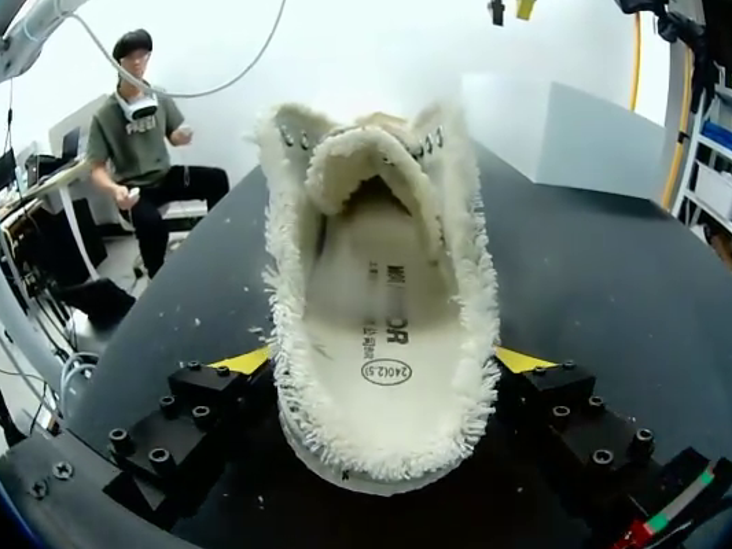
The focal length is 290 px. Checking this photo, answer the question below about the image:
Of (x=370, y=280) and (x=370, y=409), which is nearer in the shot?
(x=370, y=409)

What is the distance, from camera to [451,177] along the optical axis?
0.100m

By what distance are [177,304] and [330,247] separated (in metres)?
0.105

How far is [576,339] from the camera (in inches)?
5.01

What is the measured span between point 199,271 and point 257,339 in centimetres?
8.3

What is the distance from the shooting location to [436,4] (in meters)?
0.903

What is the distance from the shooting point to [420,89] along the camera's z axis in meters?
1.199

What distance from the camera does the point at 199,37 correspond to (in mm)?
941

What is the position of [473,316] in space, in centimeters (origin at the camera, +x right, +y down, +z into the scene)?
(3.2, 1.3, 8.2)

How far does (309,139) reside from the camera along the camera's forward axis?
0.135 meters

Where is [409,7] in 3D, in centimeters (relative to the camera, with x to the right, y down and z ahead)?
(18.4, -125.2, 92.4)

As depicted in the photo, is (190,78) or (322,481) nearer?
(322,481)

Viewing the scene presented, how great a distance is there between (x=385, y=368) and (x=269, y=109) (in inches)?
4.45

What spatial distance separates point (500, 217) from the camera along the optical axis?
24.2 cm

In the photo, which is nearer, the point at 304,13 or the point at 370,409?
the point at 370,409

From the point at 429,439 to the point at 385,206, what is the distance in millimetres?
134

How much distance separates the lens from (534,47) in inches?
38.34

